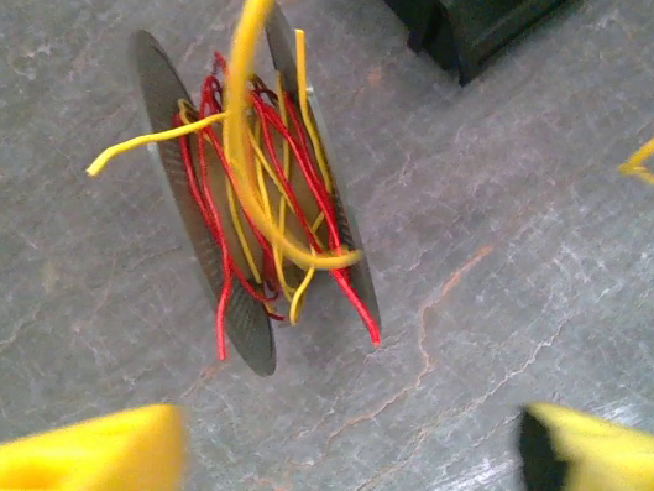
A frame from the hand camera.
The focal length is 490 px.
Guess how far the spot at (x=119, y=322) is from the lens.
Roughly 37.4 cm.
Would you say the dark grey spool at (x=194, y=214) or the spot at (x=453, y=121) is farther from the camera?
The spot at (x=453, y=121).
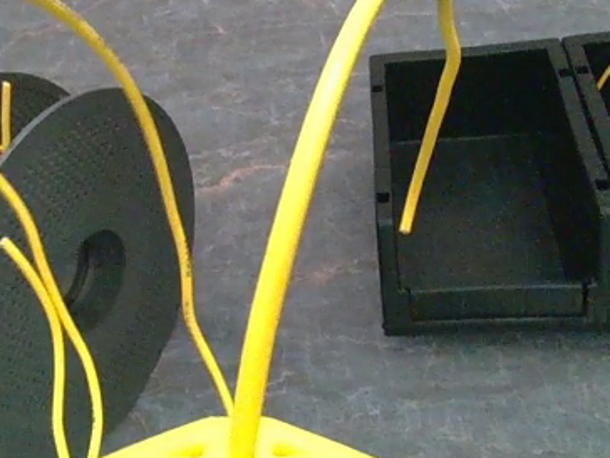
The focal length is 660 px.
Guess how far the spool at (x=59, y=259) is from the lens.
Roughly 29.4 cm.
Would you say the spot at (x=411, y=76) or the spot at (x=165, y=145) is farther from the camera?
The spot at (x=411, y=76).
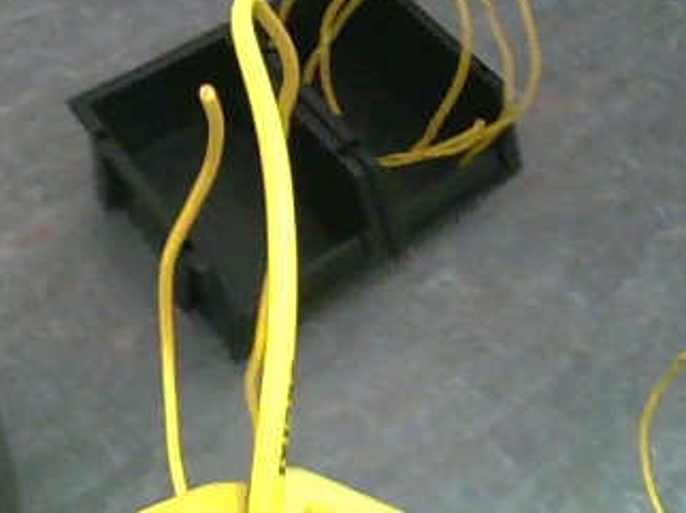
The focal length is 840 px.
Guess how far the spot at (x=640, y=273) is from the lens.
Roughly 59.1 cm.
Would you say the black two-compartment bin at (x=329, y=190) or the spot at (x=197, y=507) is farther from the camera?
The black two-compartment bin at (x=329, y=190).
